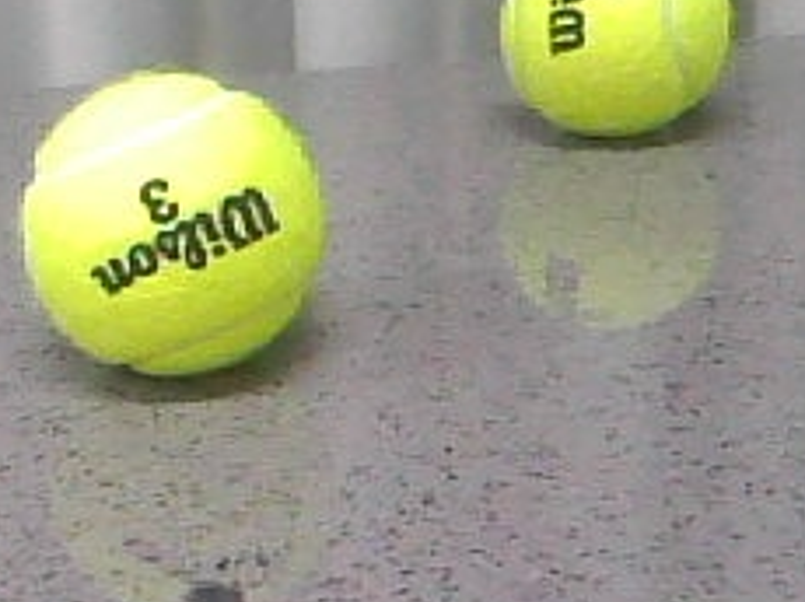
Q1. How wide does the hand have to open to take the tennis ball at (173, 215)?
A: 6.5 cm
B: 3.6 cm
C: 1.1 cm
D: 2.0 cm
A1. A

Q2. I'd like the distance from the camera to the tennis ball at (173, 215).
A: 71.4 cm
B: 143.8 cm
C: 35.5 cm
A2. C

